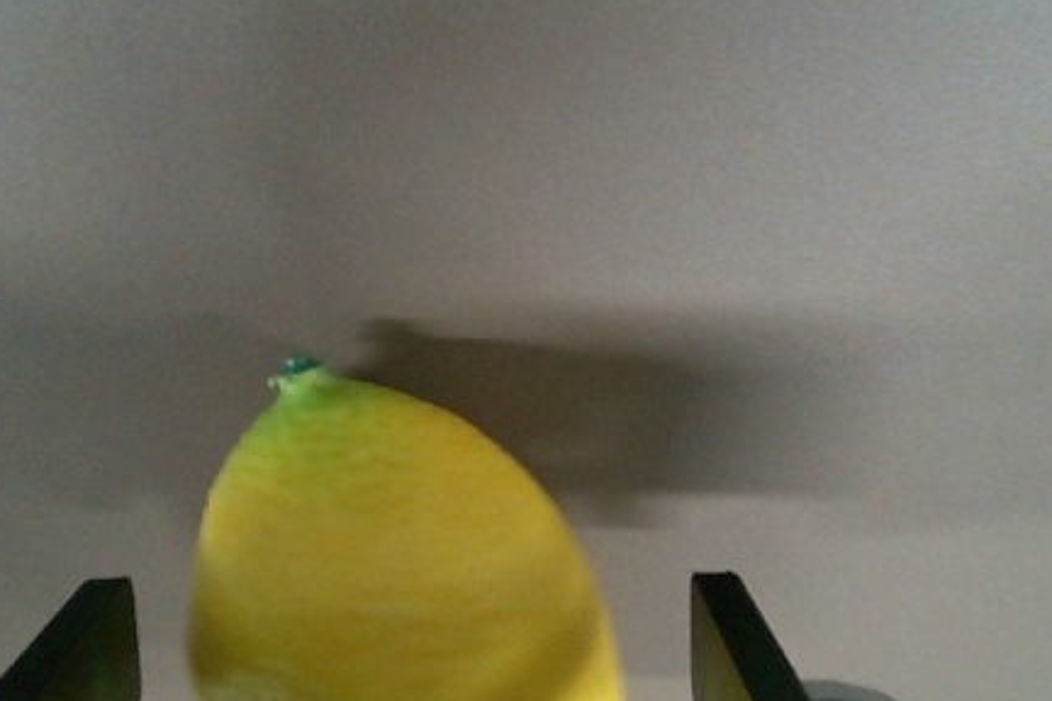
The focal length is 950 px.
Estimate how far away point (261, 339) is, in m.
0.160
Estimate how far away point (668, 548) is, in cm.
17.6
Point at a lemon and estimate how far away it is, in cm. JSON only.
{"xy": [405, 653], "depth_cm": 12.7}
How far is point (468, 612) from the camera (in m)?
0.131
